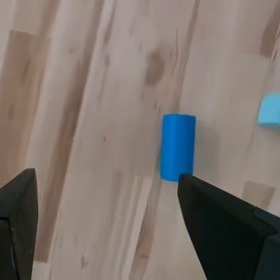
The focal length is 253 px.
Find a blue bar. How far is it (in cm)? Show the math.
Location: (177, 146)
Endpoints: (176, 181), (179, 114)
Span in pixels = √((179 − 176)² + (181 − 114)²) = 67 px
Actual span ≈ 6.3 cm
Depth = focal length × actual span ÷ span in pixels = 253 × 6.3 ÷ 67 = 23.8 cm
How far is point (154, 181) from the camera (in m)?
0.264
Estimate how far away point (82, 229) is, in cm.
26.7
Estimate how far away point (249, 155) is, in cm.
26.2
